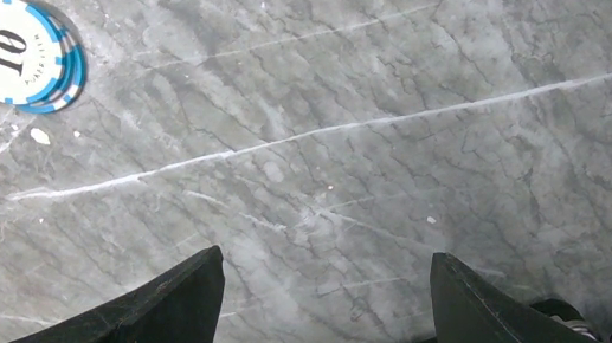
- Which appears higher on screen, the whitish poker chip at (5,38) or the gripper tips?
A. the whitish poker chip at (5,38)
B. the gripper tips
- A
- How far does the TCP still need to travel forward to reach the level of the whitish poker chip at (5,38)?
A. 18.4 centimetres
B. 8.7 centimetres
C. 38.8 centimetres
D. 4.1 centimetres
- B
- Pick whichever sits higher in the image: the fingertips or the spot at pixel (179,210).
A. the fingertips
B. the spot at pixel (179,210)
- B
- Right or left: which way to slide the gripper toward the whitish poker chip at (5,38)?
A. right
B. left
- B
